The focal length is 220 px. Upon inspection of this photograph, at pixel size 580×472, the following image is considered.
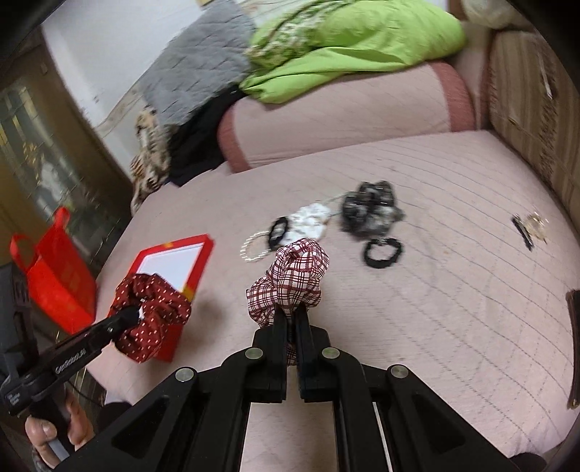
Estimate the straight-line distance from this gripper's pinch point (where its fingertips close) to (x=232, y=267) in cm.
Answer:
27.4

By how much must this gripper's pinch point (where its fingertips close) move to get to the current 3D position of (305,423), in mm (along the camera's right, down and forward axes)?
(19, 146, 53)

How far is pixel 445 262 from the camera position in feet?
0.769

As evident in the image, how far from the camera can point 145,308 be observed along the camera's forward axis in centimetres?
17.3

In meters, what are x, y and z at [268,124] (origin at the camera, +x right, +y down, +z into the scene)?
(-0.051, -0.361, 0.569)

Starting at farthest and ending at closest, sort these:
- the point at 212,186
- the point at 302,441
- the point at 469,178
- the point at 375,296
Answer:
the point at 212,186 > the point at 469,178 > the point at 375,296 > the point at 302,441

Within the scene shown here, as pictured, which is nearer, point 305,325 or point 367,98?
point 305,325

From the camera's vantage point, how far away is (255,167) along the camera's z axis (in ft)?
2.210

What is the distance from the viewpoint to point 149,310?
0.172 meters

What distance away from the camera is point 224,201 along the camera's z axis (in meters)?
0.564

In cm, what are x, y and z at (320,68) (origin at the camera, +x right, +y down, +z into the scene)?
(8.8, -46.2, 42.3)

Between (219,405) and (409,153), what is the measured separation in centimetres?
53.1

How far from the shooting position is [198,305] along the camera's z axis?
35.5 cm

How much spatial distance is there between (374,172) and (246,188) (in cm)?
32.3

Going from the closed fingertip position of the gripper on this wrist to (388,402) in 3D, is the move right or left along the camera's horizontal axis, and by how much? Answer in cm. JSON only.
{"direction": "right", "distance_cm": 3.5}

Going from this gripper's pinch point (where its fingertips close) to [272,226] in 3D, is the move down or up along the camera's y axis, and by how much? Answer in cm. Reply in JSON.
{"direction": "up", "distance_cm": 7.7}

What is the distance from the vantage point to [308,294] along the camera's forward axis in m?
0.121

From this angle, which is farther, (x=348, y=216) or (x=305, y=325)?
(x=348, y=216)

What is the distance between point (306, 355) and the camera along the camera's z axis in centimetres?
7.8

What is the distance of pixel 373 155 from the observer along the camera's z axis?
45.1cm

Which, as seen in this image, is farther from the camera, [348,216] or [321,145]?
[321,145]

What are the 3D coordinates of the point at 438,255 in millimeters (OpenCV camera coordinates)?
(201, 7, 246)

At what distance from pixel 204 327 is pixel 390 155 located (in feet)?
1.648

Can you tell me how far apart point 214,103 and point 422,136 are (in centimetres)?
68.1

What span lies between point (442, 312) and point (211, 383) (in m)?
0.245

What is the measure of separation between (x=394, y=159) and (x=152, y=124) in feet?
3.045

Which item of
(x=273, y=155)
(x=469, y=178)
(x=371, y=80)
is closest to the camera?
(x=469, y=178)
